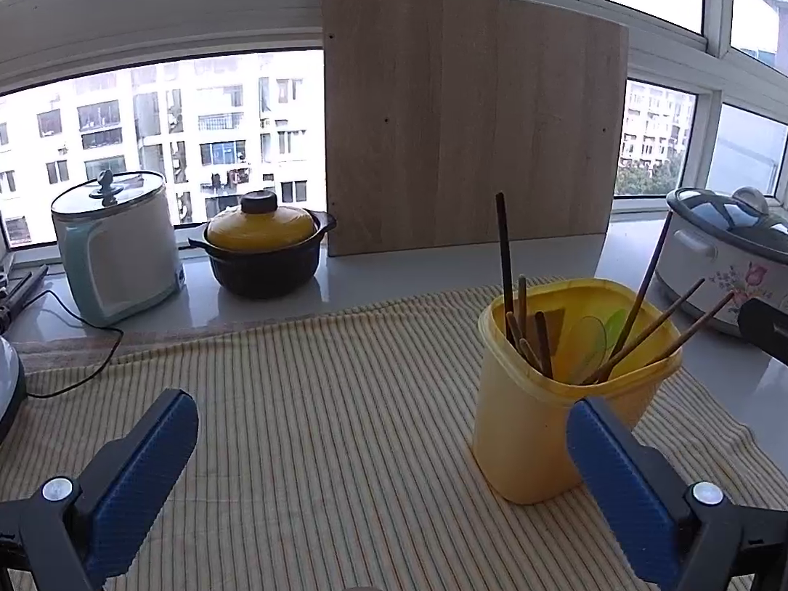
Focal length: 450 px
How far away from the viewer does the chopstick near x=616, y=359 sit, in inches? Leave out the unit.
11.9

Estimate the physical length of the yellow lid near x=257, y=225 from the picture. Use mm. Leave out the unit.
139

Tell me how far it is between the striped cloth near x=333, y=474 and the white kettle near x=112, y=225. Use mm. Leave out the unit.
369

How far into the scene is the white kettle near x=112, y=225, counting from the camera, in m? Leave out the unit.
0.454

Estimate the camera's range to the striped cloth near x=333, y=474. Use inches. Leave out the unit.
13.2

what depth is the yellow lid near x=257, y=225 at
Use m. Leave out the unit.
0.549

